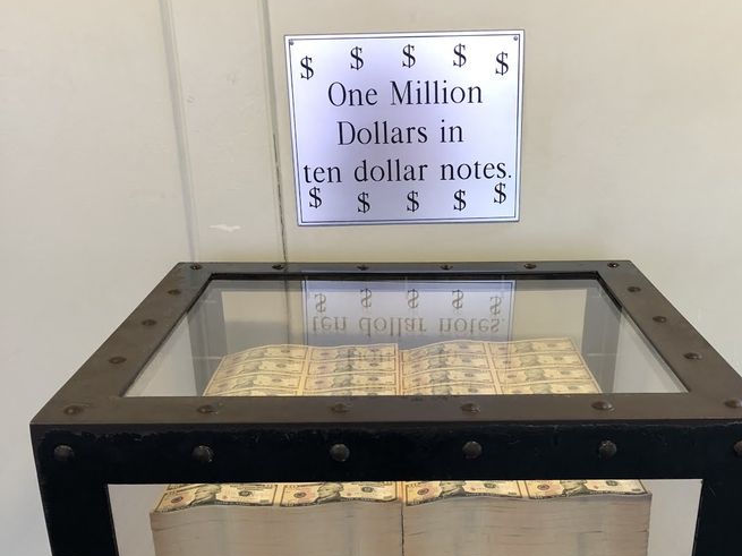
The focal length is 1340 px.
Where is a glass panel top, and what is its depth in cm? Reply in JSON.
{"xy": [403, 340], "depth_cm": 187.8}
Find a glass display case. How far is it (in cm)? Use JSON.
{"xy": [407, 533], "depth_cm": 162.1}
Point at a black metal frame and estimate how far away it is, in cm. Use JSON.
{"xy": [400, 447], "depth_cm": 146.8}
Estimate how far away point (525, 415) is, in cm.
147.4
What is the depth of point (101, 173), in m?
2.211
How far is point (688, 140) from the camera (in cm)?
218.8
